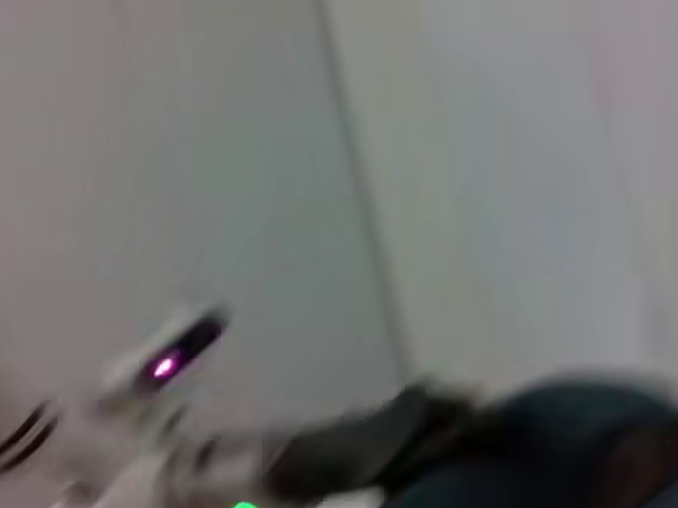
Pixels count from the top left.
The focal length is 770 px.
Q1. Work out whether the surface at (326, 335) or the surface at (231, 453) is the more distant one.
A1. the surface at (326, 335)

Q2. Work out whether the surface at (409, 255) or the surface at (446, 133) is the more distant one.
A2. the surface at (409, 255)

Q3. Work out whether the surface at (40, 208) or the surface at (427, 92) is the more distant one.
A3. the surface at (40, 208)

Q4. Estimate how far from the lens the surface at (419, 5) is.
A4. ~103.4 centimeters

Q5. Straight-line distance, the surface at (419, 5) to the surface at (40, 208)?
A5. ~71.2 centimeters

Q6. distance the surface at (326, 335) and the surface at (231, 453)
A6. ~95.0 centimeters

